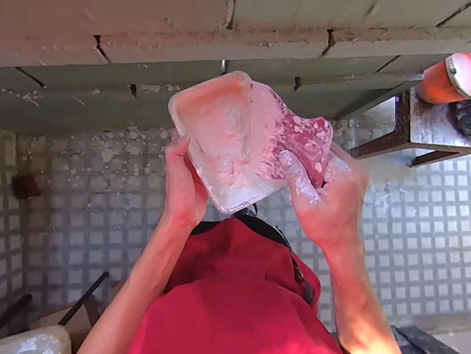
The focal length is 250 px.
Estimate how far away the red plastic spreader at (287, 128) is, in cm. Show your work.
Edge pixels: (269, 87), (269, 178)
Real span ≈ 10.1 cm
Apparent span = 178 - 87 = 91 px
Distance from the camera = focal length * real span / apparent span = 250 * 10.1 / 91 = 27.7 cm
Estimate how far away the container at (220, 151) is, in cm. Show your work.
Edge pixels: (211, 79), (264, 198)
Real span ≈ 17.9 cm
Apparent span = sqrt((264 - 211)^2 + (198 - 79)^2) = 130 px
Distance from the camera = focal length * real span / apparent span = 250 * 17.9 / 130 = 34.4 cm
